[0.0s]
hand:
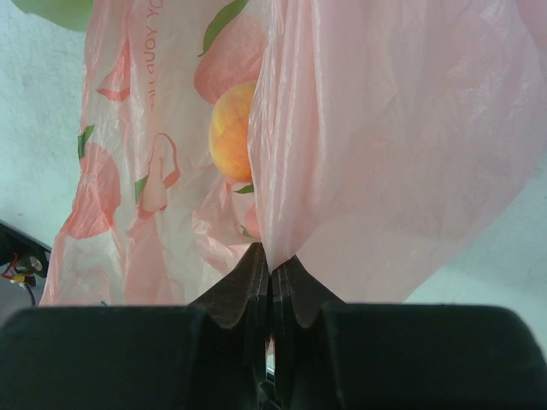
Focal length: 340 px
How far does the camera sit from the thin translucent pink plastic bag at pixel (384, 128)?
23.2 centimeters.
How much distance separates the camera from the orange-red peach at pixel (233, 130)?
22.4 centimeters.
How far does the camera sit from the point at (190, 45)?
26.3 centimeters.
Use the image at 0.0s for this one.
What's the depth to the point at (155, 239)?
28.6 centimeters.
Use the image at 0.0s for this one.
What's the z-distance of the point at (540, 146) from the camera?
20.4 centimeters.
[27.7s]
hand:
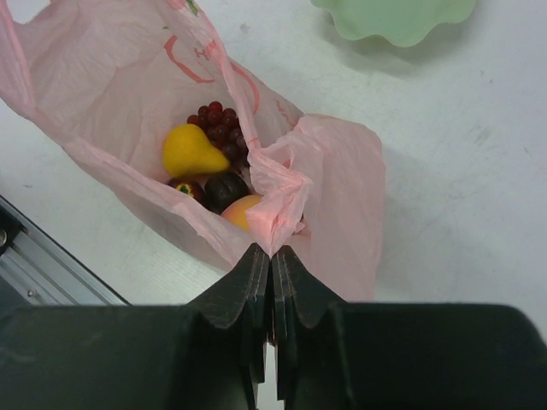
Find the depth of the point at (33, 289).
49.9 centimeters.
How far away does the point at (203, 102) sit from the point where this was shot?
45.4 centimeters.
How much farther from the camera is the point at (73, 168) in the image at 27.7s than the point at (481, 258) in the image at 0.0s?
28.4 centimeters.
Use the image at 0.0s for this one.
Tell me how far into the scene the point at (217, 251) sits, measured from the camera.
28.3 centimeters.
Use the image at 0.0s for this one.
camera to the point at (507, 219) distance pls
22.9 centimeters.
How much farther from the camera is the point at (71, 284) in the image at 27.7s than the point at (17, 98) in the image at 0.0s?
6.5 centimeters.
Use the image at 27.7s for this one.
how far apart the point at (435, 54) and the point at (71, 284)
62.0 centimeters.
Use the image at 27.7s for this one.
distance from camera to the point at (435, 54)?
46.9 centimeters.
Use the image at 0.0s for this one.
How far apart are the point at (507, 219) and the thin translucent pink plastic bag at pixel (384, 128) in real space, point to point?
10.5 centimeters.
